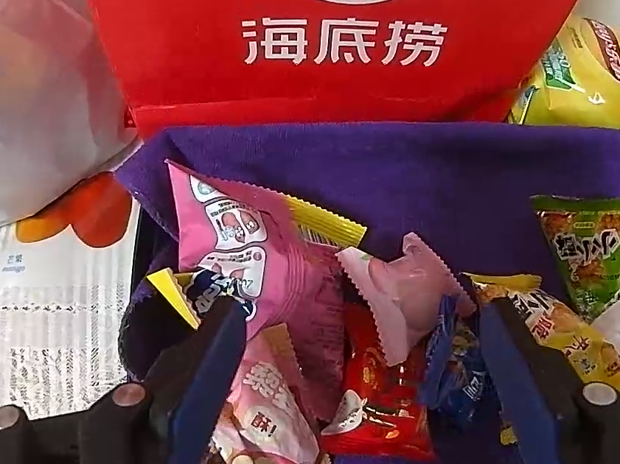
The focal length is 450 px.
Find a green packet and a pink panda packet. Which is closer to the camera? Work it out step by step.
Green packet: pixel (590, 234), depth ≈ 22.5 cm
Pink panda packet: pixel (237, 230), depth ≈ 16.5 cm
Comparison: 16.5 < 22.5
Answer: pink panda packet
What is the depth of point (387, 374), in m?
0.180
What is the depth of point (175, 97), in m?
0.217
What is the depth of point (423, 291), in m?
0.192
